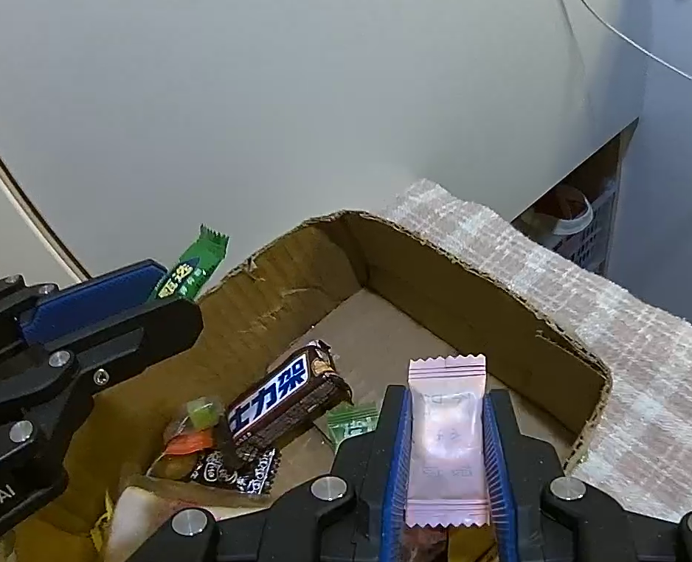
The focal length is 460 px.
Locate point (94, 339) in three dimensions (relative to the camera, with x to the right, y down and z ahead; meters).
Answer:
(-0.074, 0.016, 0.116)

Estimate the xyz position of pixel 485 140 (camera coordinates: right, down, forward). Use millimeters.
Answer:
(117, -123, 365)

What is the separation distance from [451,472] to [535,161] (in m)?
0.394

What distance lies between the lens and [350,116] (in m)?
0.284

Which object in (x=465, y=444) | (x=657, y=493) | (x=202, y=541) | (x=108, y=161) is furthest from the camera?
(x=108, y=161)

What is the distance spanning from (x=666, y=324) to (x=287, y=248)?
20.1cm

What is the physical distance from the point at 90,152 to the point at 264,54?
0.108 metres

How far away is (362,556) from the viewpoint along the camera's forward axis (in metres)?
0.065

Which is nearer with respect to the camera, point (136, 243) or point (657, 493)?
point (657, 493)

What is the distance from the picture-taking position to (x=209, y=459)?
0.697ft

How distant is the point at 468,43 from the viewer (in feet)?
0.978

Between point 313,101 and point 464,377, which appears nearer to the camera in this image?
point 464,377

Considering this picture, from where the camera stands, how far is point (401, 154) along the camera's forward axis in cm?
32.4

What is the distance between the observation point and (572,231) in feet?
1.851

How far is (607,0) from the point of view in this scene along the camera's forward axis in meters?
0.345

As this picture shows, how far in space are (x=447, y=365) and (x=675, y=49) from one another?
54.6cm

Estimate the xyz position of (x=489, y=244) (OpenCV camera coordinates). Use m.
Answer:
(0.085, -0.022, 0.261)

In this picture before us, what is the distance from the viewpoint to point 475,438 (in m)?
0.111

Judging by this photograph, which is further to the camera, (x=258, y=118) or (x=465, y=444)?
(x=258, y=118)

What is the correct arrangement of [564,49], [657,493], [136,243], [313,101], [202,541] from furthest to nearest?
[564,49] → [313,101] → [136,243] → [657,493] → [202,541]

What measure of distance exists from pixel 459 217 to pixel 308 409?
155 millimetres

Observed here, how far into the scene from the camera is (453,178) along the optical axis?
0.367m

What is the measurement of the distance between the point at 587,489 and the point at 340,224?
0.607ft
